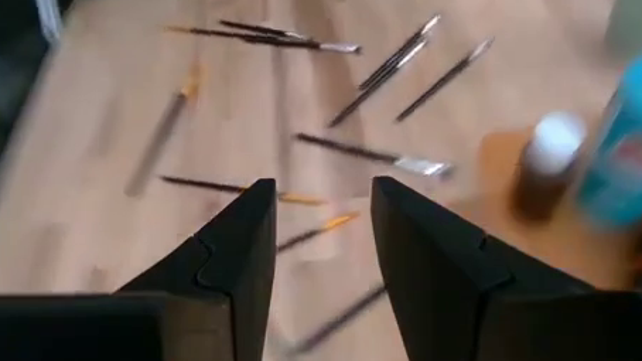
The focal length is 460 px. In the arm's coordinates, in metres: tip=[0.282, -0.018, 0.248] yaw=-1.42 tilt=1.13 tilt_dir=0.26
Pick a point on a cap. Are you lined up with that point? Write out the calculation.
Cap: pixel (559, 130)
Spot straight below the gripper: below the image
Gap right in the image ≈ 0.126 m
Gap up in the image ≈ 0.125 m
Image right, in the arm's axes = (cos(yaw), sin(yaw)) = (cos(-1.42), sin(-1.42)) = (0.150, -0.989)
Image up, in the arm's axes = (-sin(yaw), cos(yaw)) = (0.989, 0.150)
Move = gap right × image right + gap up × image up = 0.126 × (0.150, -0.989) + 0.125 × (0.989, 0.150) = (0.143, -0.106) m
Target = tip + move = (0.282, -0.018) + (0.143, -0.106) = (0.425, -0.124) m
Distance to move = √(0.143² + (-0.106)²) = 0.178 m
Lined up (within 0.02 m)? 0.178 ≥ 0.02, so no
